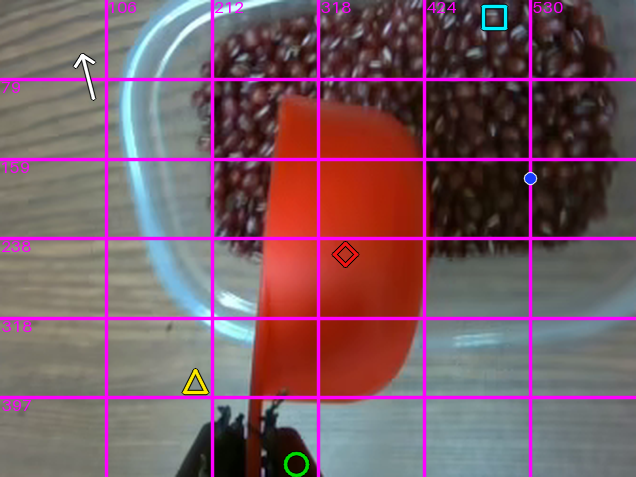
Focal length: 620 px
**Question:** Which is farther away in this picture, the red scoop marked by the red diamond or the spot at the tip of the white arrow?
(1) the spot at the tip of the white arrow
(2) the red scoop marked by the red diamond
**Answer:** 1

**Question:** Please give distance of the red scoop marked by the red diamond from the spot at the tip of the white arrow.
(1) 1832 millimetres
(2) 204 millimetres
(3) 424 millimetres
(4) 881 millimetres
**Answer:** 2

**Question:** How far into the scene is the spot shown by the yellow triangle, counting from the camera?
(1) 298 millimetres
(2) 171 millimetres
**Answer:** 1

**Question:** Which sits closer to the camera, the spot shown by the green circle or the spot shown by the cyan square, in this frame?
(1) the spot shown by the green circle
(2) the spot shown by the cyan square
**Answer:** 1

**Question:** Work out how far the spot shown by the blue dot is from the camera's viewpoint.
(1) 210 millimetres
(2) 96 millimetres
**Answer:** 1

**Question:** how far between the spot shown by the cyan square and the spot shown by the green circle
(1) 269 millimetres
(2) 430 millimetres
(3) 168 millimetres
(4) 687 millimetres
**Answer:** 3

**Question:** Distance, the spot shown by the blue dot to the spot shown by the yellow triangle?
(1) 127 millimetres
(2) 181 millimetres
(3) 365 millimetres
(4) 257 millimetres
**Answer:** 2

